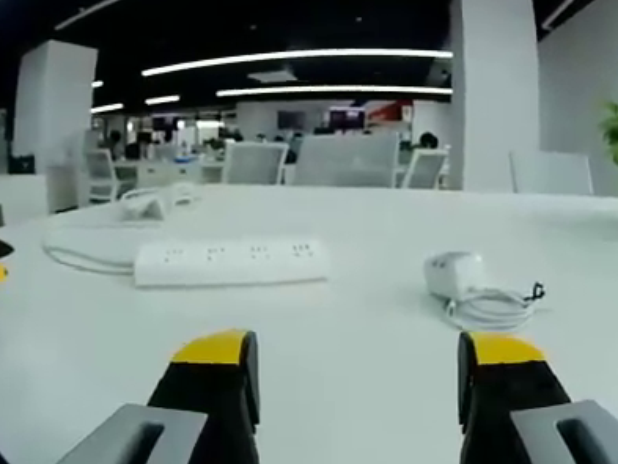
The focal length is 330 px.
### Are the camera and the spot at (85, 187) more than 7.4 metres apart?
nope

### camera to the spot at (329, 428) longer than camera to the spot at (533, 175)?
nope

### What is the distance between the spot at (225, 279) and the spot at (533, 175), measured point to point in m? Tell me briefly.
Somewhere around 1.339 metres.

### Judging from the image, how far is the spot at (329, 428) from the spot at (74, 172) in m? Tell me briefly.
Straight line: 4.326 metres.

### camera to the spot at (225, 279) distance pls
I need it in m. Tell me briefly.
About 0.311 metres.

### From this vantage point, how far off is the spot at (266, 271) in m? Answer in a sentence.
Its depth is about 0.324 metres.

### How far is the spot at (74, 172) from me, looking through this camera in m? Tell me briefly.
Around 3.277 metres.

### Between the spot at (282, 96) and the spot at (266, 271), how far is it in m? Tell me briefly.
Around 4.496 metres.

